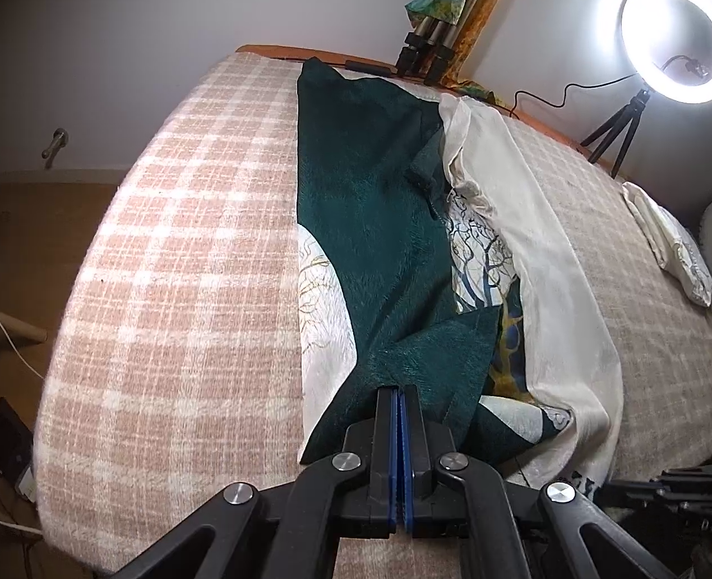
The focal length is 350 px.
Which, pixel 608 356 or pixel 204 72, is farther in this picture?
pixel 204 72

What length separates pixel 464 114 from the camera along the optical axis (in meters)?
0.36

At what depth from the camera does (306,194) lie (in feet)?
0.85

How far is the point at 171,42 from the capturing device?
42.0cm

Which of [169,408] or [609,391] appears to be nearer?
[169,408]

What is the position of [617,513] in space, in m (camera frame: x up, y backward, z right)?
(-0.167, -0.159, 0.189)

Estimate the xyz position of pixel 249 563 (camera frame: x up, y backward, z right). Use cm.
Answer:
(-5.1, -4.8, -2.2)

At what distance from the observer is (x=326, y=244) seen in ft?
0.77

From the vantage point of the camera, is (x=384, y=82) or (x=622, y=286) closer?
(x=622, y=286)

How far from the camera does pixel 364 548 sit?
0.458ft

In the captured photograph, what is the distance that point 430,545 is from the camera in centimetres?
14.6

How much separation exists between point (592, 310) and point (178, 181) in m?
0.38

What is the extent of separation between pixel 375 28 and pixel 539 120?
1.181 feet

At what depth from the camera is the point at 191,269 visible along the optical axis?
0.20 metres

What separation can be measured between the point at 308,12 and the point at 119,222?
44.5 centimetres

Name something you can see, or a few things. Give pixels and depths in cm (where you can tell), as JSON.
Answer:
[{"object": "small folded white cloth", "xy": [666, 238], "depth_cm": 38.7}, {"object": "checked bedspread", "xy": [179, 261], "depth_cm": 20.5}, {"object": "folded tripod", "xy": [442, 32], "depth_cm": 39.8}, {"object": "dark green cloth", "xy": [380, 226], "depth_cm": 25.6}, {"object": "lit ring light", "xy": [678, 38]}, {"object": "printed fabric", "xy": [478, 256], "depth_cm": 26.6}]

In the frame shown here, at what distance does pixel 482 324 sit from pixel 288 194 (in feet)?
0.56

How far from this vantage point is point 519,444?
155 mm
